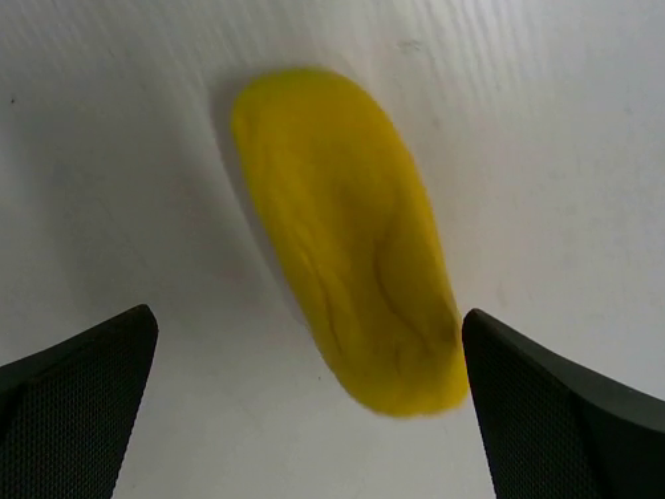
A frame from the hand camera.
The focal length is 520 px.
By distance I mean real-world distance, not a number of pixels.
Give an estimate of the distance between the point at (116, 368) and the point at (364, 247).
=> around 0.073 m
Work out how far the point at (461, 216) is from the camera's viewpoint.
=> around 0.177 m
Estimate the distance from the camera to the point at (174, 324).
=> around 0.188 m
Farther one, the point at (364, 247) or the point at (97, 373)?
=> the point at (364, 247)
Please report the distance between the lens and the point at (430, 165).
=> around 0.166 m
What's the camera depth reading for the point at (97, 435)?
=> around 0.112 m
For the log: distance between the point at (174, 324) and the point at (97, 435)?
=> around 0.078 m
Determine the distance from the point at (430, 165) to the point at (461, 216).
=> around 0.023 m
